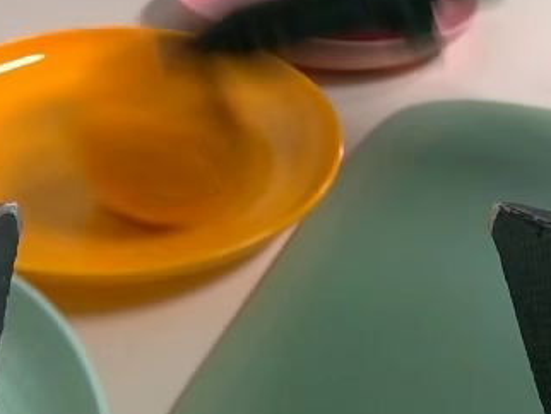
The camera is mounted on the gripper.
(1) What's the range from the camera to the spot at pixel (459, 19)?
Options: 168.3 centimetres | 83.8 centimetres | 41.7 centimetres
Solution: 41.7 centimetres
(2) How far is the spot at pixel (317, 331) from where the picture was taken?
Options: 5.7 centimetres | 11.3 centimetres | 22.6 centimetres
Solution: 22.6 centimetres
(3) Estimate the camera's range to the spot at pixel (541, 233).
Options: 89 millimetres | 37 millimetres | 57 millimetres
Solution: 89 millimetres
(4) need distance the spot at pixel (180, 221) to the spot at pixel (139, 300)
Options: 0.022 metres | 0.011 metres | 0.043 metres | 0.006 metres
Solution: 0.043 metres
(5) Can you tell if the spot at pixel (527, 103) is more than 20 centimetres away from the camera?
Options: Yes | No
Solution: Yes
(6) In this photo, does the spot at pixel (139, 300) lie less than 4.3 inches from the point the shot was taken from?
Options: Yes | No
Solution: No
